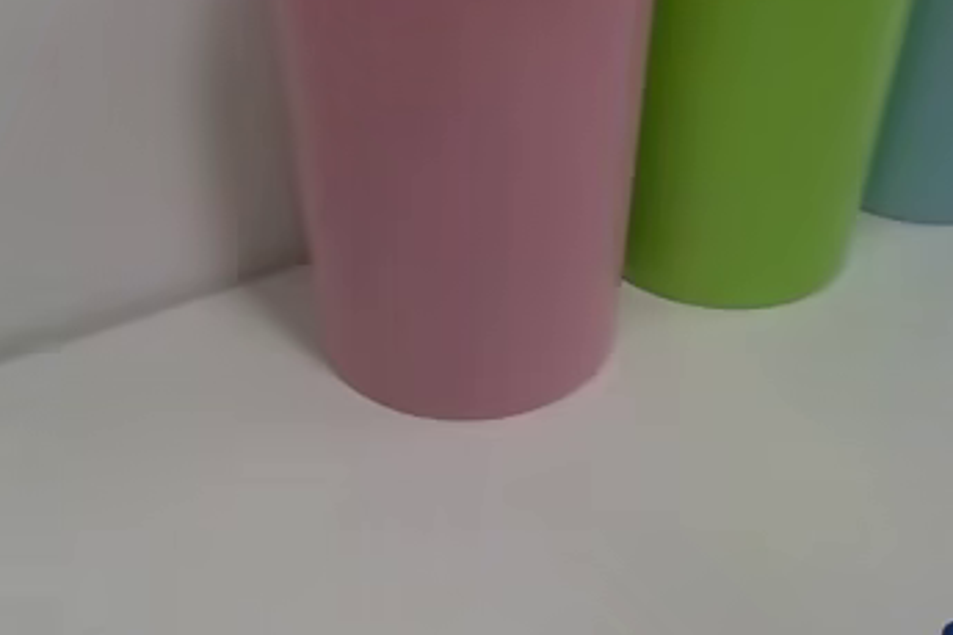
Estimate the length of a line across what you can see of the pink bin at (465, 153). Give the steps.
Real size: about 14.2 cm
Edge pixels: (293, 115), (635, 128)
Size in pixels = sqrt((635 - 293)^2 + (128 - 115)^2) = 342 px
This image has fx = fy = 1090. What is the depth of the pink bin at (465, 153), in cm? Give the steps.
Depth = focal length * real size / size in pixels = 1090 * 14.2 / 342 = 45.3 cm
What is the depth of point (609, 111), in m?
0.43
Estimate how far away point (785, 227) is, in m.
0.55
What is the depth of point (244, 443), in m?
0.49
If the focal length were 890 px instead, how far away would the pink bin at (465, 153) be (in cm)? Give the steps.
Depth = focal length * real size / size in pixels = 890 * 14.2 / 342 = 37.0 cm
